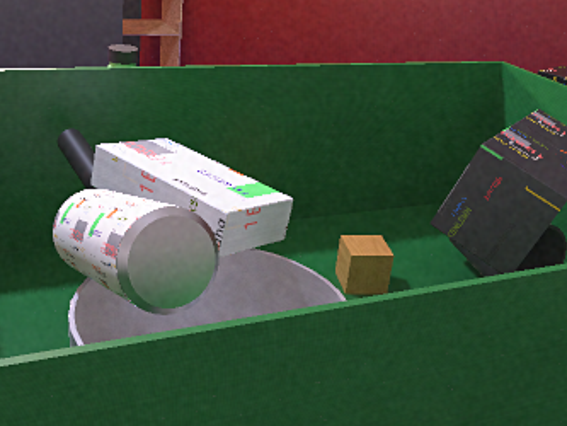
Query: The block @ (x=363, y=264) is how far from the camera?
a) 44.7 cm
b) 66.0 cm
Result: b) 66.0 cm
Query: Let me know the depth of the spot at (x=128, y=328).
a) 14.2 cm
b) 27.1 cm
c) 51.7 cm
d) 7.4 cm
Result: c) 51.7 cm
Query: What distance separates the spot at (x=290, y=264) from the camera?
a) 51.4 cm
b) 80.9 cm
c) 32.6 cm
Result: a) 51.4 cm
